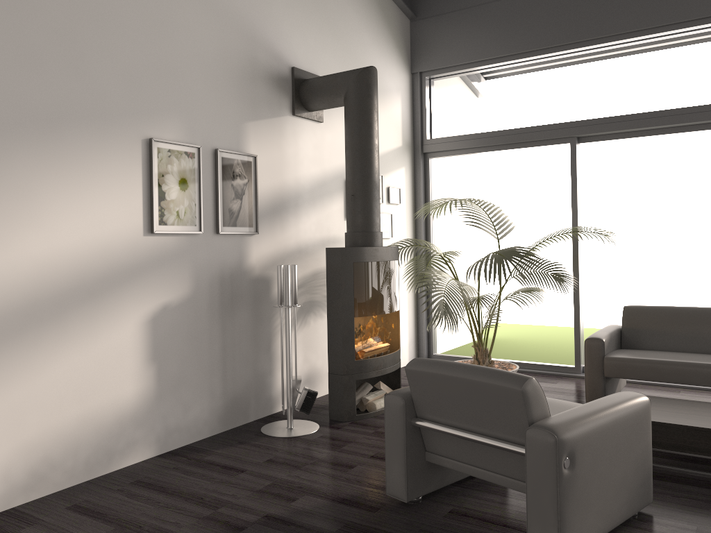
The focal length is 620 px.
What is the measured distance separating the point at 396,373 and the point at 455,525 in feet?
7.63

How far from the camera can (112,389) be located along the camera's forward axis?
3.49 metres

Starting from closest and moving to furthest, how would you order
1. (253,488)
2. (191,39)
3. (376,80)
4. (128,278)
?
1. (253,488)
2. (128,278)
3. (191,39)
4. (376,80)

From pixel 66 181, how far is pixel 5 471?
147cm

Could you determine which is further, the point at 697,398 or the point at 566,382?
the point at 566,382

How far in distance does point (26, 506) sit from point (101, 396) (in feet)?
2.06

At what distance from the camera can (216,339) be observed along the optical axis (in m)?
4.15

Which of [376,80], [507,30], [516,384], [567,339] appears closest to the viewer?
[516,384]

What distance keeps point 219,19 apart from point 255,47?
37 cm

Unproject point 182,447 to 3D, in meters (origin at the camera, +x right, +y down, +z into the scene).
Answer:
(-1.09, 1.29, 3.88)

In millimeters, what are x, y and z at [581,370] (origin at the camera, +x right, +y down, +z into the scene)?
(2095, 1189, 5703)

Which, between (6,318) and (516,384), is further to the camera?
(6,318)

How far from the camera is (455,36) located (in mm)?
6263

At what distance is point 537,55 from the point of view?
19.2 feet

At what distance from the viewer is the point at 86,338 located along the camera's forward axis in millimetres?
3355

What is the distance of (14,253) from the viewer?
9.99 feet

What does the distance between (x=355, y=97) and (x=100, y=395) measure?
2689mm

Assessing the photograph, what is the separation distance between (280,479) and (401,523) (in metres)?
0.83

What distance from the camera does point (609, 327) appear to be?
495 centimetres

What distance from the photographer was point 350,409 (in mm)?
4374

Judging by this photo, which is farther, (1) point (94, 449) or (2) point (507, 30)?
(2) point (507, 30)

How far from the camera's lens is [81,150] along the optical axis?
335 centimetres

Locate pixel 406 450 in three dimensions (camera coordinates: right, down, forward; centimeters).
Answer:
(24, 98, 290)
